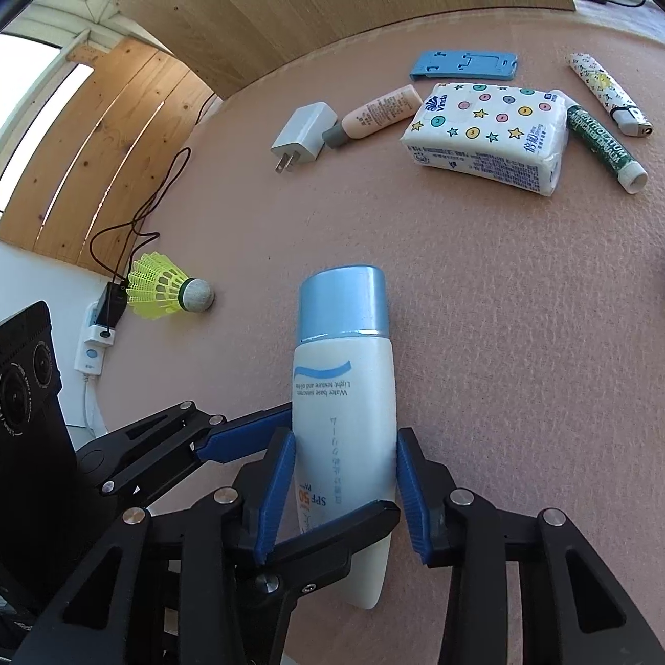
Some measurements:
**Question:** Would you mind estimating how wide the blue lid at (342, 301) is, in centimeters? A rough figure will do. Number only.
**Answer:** 4

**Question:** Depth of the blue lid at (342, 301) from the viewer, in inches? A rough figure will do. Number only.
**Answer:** 5

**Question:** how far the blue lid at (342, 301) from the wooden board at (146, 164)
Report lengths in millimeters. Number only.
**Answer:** 551

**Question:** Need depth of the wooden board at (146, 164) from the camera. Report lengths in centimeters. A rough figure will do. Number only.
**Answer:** 40

